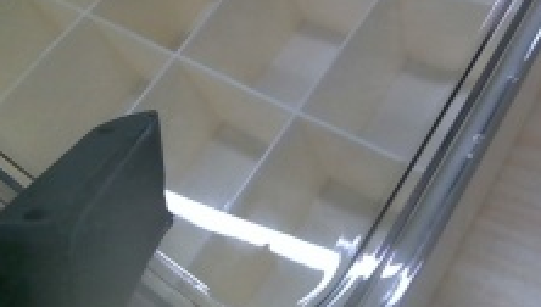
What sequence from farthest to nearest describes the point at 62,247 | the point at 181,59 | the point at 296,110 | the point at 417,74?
the point at 417,74
the point at 181,59
the point at 296,110
the point at 62,247

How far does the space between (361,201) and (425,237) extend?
9.0 centimetres

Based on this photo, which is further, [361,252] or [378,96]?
[378,96]

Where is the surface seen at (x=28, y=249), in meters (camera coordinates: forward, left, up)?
(0.067, 0.029, -0.011)

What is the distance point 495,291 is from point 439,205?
0.264ft

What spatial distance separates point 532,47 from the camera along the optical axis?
11.9cm

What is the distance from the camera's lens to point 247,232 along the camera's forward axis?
0.580 feet

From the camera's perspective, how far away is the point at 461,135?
11.3cm

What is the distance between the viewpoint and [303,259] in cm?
19.7

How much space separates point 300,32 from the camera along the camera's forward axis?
244 millimetres

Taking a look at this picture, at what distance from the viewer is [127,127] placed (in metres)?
0.091

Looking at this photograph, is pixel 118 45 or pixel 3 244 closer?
pixel 3 244

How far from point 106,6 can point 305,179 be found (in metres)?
0.116

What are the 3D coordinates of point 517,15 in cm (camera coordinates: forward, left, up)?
(12.1, -6.0, 3.3)

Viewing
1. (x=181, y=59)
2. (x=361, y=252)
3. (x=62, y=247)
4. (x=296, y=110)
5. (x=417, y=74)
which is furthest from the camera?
(x=417, y=74)

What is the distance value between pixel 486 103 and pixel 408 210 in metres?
0.031

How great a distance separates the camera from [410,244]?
10.7cm

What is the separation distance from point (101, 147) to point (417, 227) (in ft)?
0.207

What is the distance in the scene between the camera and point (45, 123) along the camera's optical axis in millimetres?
232

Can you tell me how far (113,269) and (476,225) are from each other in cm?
13.9

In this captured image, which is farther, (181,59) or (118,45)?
(118,45)

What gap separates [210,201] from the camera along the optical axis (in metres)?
0.222

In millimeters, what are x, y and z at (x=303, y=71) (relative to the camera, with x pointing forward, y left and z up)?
(235, -15, 37)
